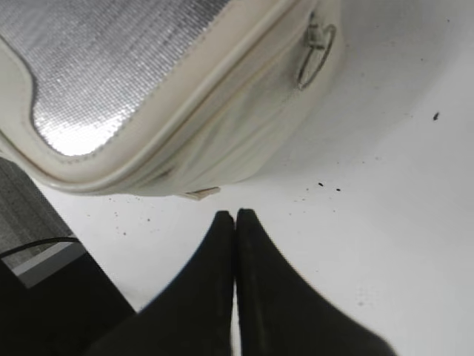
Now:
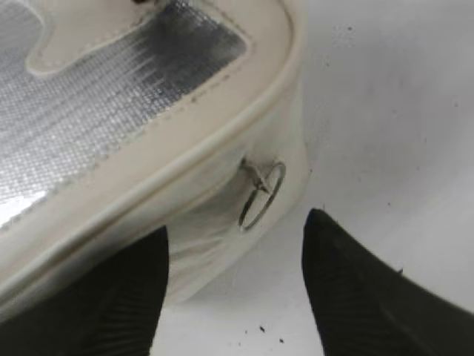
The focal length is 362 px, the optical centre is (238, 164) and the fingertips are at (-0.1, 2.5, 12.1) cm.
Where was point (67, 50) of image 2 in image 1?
out of view
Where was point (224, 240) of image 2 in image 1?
[286, 107]
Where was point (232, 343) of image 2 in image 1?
[296, 200]
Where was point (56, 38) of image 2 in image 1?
out of view
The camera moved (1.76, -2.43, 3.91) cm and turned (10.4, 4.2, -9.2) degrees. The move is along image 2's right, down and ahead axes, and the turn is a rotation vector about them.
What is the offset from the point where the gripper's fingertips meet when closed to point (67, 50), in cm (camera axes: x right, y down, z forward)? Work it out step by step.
Match in image 1: out of view, so can't triangulate
Estimated depth: about 11.4 cm
Right of the camera = (x - centre x) * depth / focal length = (67 - 238) * 11.4 / 362 = -5.4 cm
Down from the camera = (y - centre y) * depth / focal length = (50 - 164) * 11.4 / 362 = -3.6 cm
From the fingertips = (right, down, depth) - fingertips = (-5.4, -3.6, 11.4) - (-0.1, 2.5, 12.1) = (-5.3, -6.1, -0.7) cm
Between the fingers? no
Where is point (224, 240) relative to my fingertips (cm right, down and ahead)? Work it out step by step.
Match in image 1: (286, 107)
Lens distortion: small
Corrected for the turn = (286, 107) rotated by (-10.4, -4.2, 9.2) degrees = (262, 179)
Shift in y = 179 - 240 = -61 px
Pixels from centre = 179 - 164 = 15 px
Depth = (focal length * move down - pixels from centre * move ahead) / shift = (362 * (-2.43) - 15 * 3.91) / (-61) = (-879.66 - 58.65) / (-61) = -938.31 / (-61) = 15.4 cm
Right of the camera = (x - centre x) * depth / focal length = (224 - 238) * 15.4 / 362 = -0.6 cm
Down from the camera = (y - centre y) * depth / focal length = (240 - 164) * 15.4 / 362 = 3.2 cm
From the fingertips = (right, down, depth) - fingertips = (-0.6, 3.2, 15.4) - (-0.1, 2.5, 12.1) = (-0.5, 0.7, 3.3) cm
Between the fingers? no
